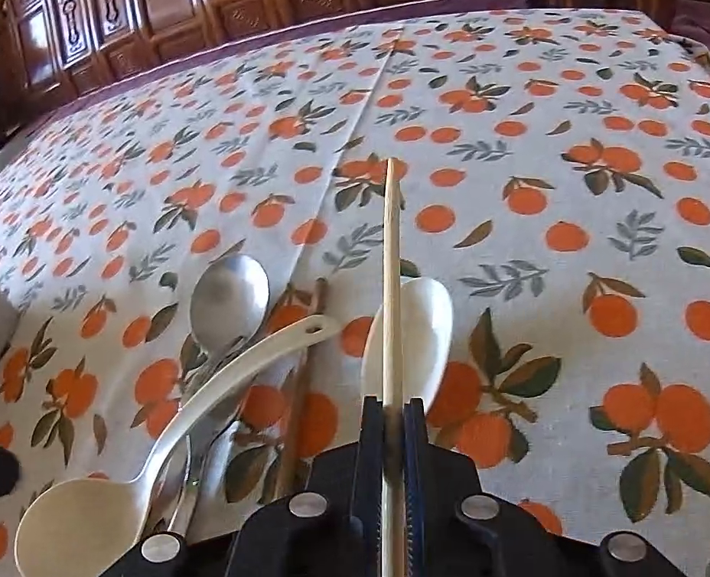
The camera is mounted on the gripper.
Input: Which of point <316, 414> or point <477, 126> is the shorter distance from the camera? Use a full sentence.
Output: Between point <477, 126> and point <316, 414>, the nearer to the camera turns out to be point <316, 414>.
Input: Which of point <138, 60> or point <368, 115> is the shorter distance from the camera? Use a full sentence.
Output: Between point <368, 115> and point <138, 60>, the nearer to the camera turns out to be point <368, 115>.
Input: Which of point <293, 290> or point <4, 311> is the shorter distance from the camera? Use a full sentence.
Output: Between point <4, 311> and point <293, 290>, the nearer to the camera turns out to be point <293, 290>.
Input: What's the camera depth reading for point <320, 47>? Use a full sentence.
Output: Along the camera's viewing axis, point <320, 47> is 509 mm out.
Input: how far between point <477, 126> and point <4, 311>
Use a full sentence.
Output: The straight-line distance between point <477, 126> and point <4, 311> is 358 mm.
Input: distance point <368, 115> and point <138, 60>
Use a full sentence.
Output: The Euclidean distance from point <368, 115> to point <138, 60> measures 1353 mm.
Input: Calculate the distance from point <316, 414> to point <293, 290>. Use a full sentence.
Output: The direct distance between point <316, 414> and point <293, 290> works out to 71 mm.
